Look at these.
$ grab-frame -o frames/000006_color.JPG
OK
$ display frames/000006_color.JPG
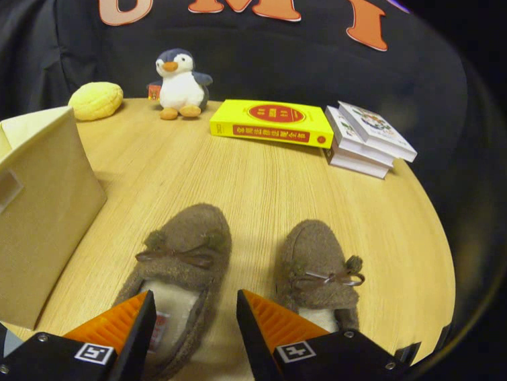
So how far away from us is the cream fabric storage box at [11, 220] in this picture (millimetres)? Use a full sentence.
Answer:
The cream fabric storage box at [11, 220] sits about 105 mm away.
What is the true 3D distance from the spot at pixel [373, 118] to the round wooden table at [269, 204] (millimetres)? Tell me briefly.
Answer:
That's roughly 452 mm.
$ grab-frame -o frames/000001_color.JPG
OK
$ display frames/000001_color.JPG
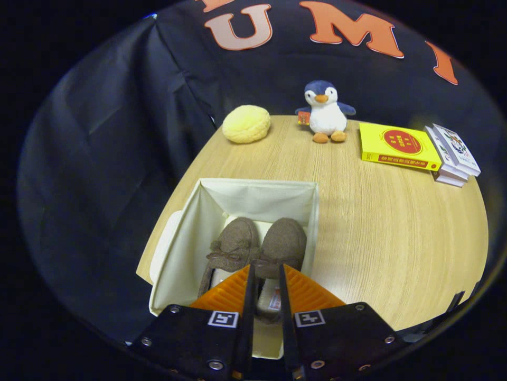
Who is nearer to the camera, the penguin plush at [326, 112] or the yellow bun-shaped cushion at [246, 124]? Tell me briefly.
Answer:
The penguin plush, it seems.
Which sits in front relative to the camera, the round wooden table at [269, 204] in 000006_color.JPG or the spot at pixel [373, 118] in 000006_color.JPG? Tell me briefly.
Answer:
That's the round wooden table at [269, 204] in 000006_color.JPG.
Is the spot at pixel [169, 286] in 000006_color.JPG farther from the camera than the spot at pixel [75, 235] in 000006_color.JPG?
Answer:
No
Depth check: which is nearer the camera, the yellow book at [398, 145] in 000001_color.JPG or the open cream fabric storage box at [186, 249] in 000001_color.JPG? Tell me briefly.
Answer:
Going with the open cream fabric storage box.
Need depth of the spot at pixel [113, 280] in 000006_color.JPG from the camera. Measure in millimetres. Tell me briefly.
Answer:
It's roughly 198 mm from the lens.
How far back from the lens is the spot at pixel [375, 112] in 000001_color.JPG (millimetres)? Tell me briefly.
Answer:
530 mm.
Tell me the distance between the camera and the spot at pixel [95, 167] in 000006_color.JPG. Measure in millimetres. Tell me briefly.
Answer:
I'd estimate 347 mm.
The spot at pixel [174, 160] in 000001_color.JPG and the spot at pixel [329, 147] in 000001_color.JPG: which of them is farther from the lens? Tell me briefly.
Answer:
The spot at pixel [174, 160] in 000001_color.JPG, it's more distant.
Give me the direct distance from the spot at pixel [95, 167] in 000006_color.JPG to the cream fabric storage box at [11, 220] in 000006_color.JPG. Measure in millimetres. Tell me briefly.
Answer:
That's roughly 271 mm.
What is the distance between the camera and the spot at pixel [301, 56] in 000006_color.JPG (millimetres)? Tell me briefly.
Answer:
585 mm, roughly.
